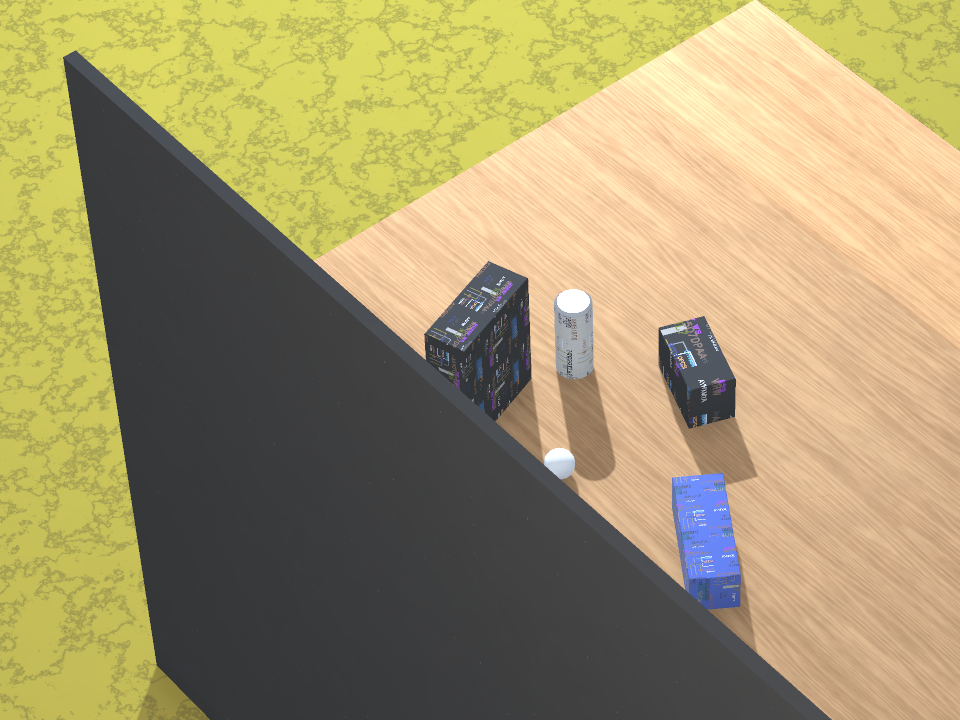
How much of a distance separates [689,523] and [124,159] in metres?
0.884

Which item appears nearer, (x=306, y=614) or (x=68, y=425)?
(x=306, y=614)

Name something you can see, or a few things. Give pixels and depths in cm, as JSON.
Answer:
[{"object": "can", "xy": [574, 334], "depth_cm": 523.9}, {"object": "box", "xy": [696, 372], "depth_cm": 520.6}]

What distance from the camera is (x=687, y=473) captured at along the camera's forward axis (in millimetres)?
5185

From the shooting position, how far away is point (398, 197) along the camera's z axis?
6.511 meters

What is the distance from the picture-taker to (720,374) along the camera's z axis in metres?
5.201

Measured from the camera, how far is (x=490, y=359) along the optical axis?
5163mm

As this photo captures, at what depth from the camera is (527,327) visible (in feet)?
17.162

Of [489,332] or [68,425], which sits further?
[68,425]

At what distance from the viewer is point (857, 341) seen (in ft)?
17.527

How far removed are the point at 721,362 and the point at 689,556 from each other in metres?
0.339

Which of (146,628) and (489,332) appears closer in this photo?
(489,332)

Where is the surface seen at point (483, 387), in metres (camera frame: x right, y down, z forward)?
(0.005, 0.037, 5.179)

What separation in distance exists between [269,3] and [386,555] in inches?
86.48

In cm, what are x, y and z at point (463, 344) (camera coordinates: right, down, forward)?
(-2.2, -2.1, 508.6)

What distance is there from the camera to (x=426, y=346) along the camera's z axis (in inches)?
201.52

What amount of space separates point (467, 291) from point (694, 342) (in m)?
0.332

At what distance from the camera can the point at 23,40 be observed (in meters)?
6.817
